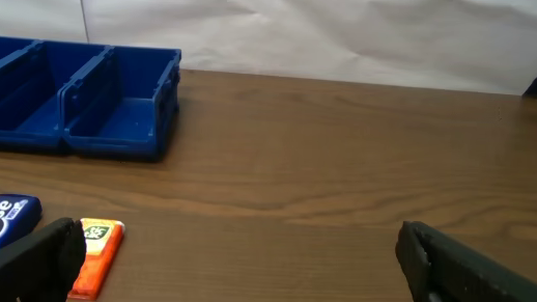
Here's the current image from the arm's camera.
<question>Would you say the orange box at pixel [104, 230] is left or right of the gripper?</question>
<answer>left</answer>
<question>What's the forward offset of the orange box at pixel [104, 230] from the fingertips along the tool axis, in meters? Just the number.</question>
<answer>0.125</answer>
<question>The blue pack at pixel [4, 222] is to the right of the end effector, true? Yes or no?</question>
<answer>No.</answer>
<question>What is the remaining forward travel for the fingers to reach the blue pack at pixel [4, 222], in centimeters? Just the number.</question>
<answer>11.9</answer>
